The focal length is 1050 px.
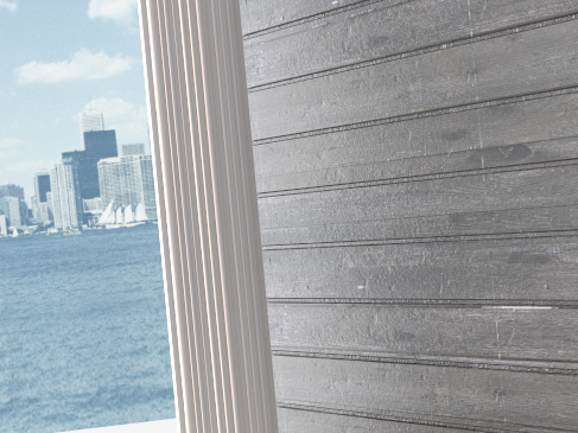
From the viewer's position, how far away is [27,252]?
30.7 meters

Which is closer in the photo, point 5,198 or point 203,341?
point 203,341

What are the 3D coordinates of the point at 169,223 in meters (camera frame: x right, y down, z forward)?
(-0.34, 0.02, 2.96)

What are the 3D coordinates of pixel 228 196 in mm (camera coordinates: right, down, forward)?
(-177, -59, 3068)

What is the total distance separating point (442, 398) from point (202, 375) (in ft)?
3.19

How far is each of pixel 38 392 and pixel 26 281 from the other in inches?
131

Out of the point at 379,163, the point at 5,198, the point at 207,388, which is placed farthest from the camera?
the point at 5,198

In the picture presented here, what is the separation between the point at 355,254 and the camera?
232 centimetres

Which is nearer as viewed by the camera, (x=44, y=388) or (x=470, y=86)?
(x=470, y=86)

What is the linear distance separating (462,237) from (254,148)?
618mm

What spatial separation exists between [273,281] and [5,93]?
29.6m

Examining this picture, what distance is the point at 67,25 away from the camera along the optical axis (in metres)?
31.1

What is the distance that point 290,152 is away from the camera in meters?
2.44

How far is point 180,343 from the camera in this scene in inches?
117

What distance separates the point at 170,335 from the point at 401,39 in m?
1.16

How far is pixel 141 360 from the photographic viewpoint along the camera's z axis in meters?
31.5

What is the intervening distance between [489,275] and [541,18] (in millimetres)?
488

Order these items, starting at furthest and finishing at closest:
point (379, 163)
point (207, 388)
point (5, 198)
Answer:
point (5, 198), point (207, 388), point (379, 163)

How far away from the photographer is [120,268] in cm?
3137

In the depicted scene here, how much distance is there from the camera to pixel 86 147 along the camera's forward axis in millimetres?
31158

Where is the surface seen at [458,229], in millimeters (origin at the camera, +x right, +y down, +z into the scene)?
(331, 26, 2117)

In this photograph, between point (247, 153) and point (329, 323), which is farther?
point (247, 153)

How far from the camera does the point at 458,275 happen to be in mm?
2125
